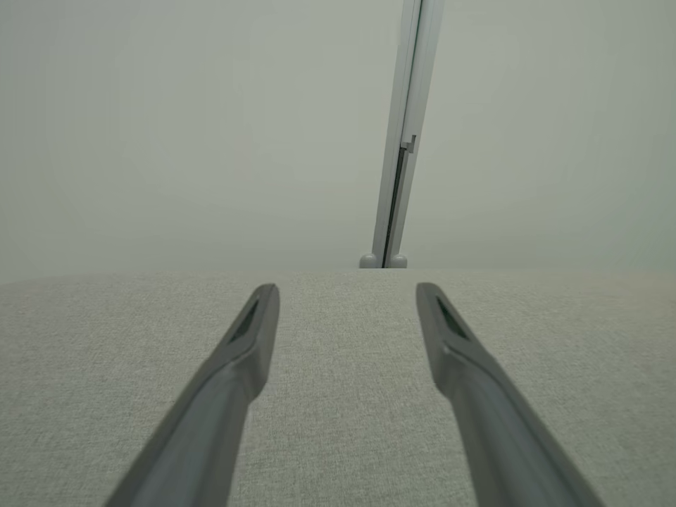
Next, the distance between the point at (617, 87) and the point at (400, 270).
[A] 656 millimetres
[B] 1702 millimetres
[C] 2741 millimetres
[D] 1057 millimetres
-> A
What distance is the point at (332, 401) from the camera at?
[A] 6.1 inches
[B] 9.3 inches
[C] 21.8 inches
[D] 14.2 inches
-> B
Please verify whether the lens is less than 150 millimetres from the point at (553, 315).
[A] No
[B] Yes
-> A
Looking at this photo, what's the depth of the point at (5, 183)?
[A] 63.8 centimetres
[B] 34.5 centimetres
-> A
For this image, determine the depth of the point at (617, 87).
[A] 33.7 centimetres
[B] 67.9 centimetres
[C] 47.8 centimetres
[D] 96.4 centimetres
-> B
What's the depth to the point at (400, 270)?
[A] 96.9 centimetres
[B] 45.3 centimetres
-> B
